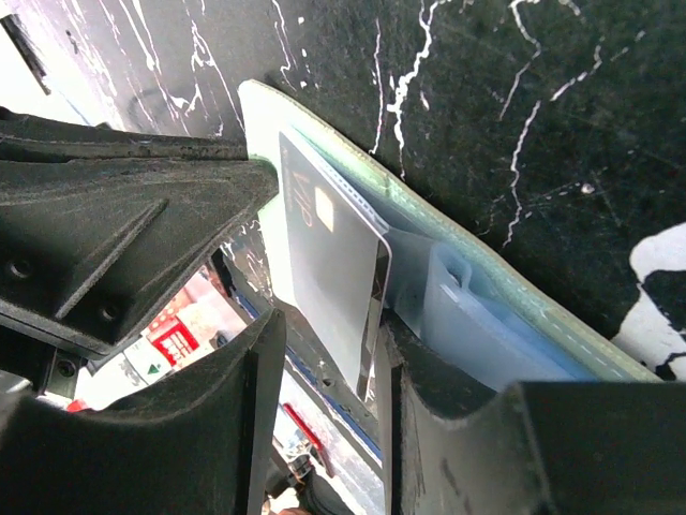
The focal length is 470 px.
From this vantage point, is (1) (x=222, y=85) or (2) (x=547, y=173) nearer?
(2) (x=547, y=173)

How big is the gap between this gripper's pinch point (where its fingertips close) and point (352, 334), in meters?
0.014

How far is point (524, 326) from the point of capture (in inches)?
3.47

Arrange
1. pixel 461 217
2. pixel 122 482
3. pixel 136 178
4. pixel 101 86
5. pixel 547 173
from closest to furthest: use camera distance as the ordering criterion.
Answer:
pixel 122 482, pixel 547 173, pixel 461 217, pixel 136 178, pixel 101 86

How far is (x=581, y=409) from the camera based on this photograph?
0.105ft

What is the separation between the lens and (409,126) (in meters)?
0.094

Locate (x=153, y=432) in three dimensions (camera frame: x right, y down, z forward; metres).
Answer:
(-0.021, 0.019, 0.051)

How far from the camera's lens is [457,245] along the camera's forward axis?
0.095 metres

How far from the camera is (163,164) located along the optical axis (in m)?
0.136

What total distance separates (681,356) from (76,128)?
16.4 cm

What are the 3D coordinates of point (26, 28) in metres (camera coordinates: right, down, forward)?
(-0.301, -0.218, 0.445)

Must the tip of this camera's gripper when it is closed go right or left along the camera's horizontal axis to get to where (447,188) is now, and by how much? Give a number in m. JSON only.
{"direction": "right", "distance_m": 0.027}

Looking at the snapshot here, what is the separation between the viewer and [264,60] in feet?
0.409

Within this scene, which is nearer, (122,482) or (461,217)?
(122,482)

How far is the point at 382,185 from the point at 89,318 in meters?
0.107

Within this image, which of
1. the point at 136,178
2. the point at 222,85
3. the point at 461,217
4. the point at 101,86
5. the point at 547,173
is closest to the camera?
the point at 547,173

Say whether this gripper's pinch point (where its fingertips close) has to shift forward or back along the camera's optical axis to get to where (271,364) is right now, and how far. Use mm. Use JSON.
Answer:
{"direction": "back", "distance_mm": 22}

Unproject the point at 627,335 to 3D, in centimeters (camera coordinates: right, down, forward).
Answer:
(5.0, 1.4, 8.0)

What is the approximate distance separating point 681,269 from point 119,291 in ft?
0.504

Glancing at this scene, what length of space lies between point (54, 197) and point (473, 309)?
11.0cm

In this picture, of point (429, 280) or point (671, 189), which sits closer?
point (671, 189)

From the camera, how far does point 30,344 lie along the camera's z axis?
145mm

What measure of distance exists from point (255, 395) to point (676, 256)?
84mm

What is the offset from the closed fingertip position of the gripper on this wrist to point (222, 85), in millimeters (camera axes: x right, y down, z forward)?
(-35, -76, 6)

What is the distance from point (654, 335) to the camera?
0.075 m

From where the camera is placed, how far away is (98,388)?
653 millimetres

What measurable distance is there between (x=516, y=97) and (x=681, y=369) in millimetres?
52
